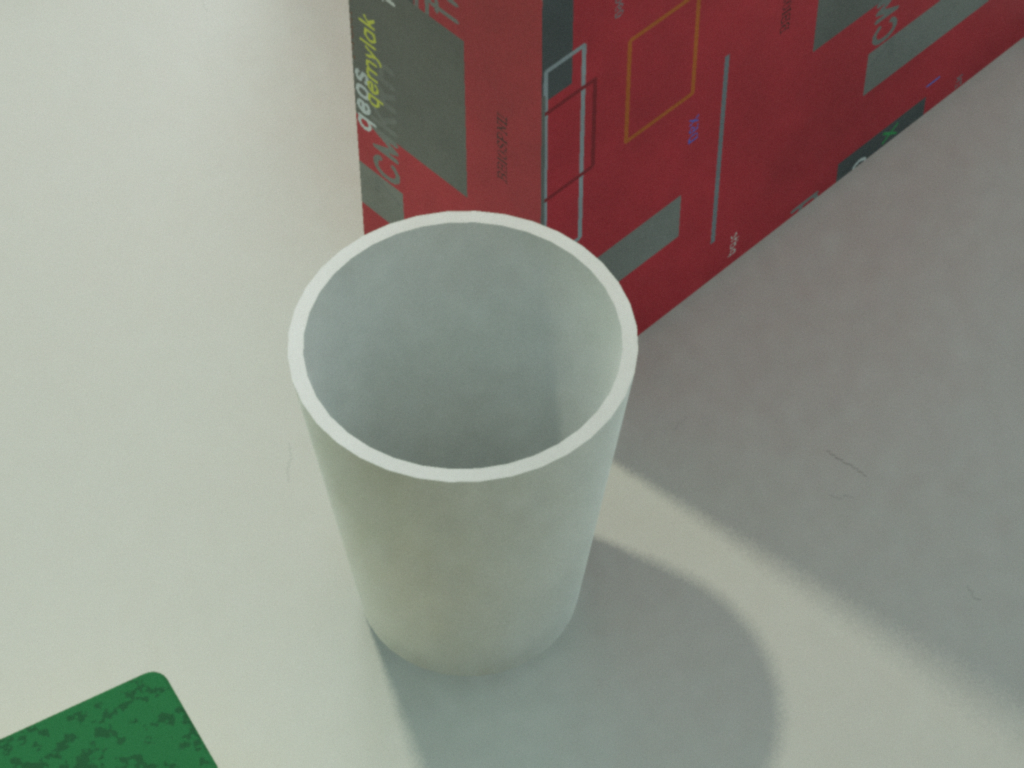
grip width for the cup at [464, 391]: 2.5 inches
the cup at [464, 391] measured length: 3.9 inches
